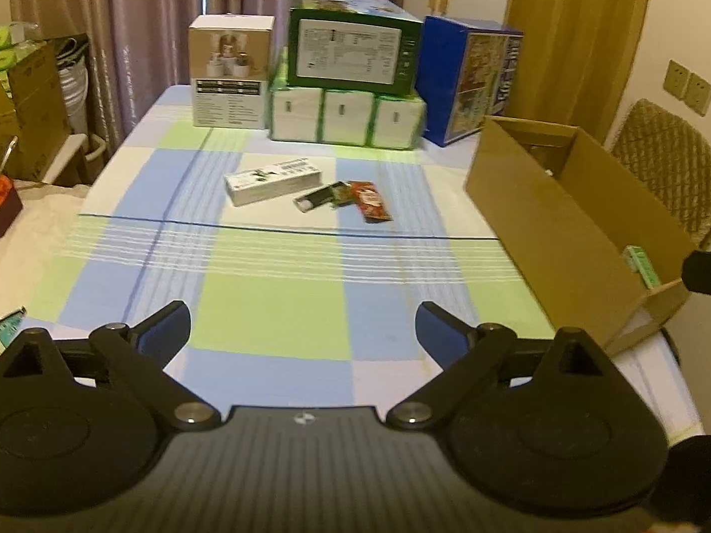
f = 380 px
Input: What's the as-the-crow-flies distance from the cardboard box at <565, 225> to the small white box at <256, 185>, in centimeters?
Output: The distance is about 37.4 cm.
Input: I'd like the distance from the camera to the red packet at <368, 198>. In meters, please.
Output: It's 0.484 m away.
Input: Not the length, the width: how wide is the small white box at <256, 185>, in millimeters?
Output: I'd put it at 44 mm.
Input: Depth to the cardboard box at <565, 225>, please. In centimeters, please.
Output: Depth: 33.0 cm.
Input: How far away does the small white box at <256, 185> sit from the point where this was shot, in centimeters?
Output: About 47.7 cm from the camera.
